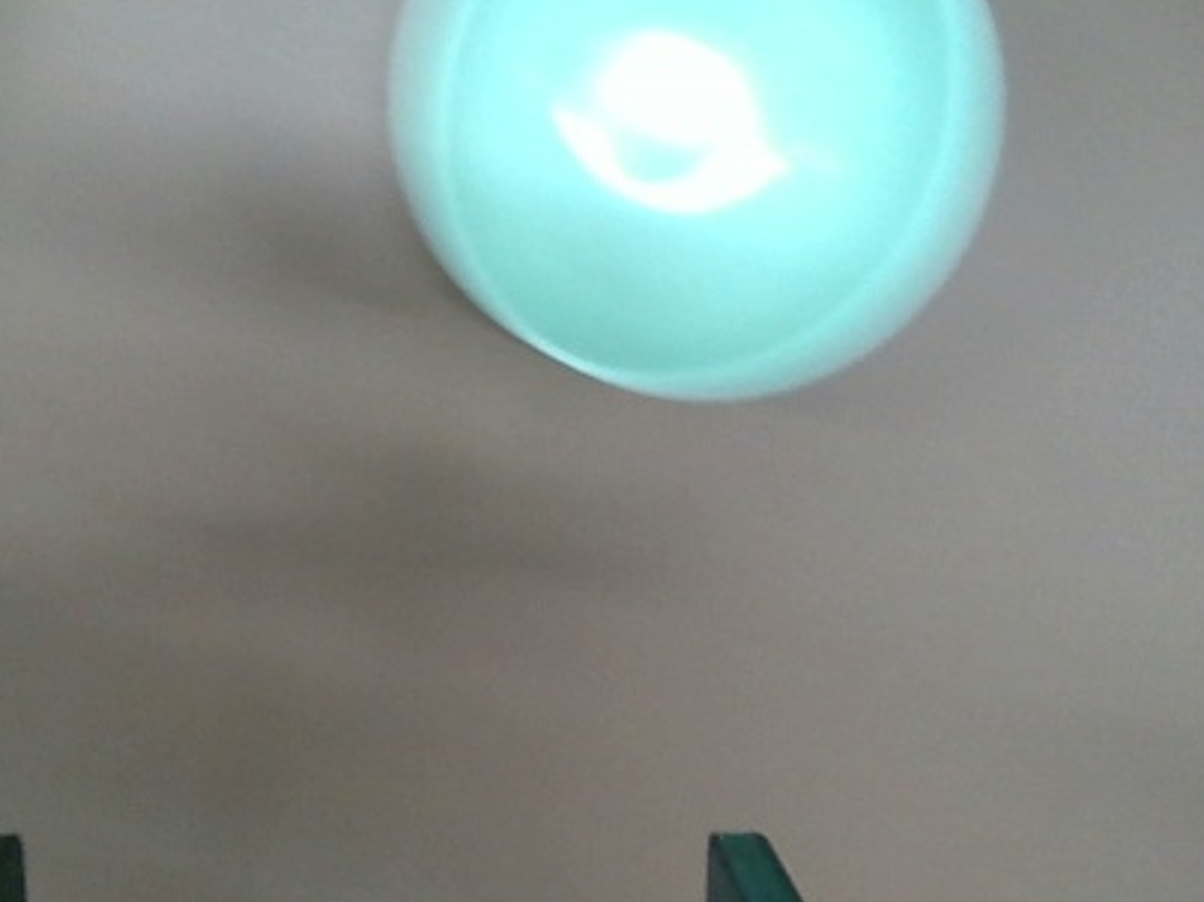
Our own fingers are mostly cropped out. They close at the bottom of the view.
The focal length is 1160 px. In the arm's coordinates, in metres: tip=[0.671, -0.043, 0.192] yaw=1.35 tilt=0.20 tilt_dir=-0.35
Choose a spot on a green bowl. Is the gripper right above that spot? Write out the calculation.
Green bowl: pixel (703, 73)
Going straight down, the gripper lands at: (423, 442)
Offset right in the image ~ 0.078 m
Offset up in the image ~ 0.108 m
Image right, in the arm's axes = (cos(yaw), sin(yaw)) = (cos(1.35), sin(1.35)) = (0.219, 0.976)
Image up, in the arm's axes = (-sin(yaw), cos(yaw)) = (-0.976, 0.219)
Move = offset right * image right + offset up * image up = 0.078 * (0.219, 0.976) + 0.108 * (-0.976, 0.219) = (-0.088, 0.100) m
Target = tip + move = (0.671, -0.043) + (-0.088, 0.100) = (0.583, 0.057) m
Length of the move = sqrt((-0.088)**2 + 0.100**2) = 0.133 m
Lined up (within 0.02 m)? 0.133 >= 0.02, so no
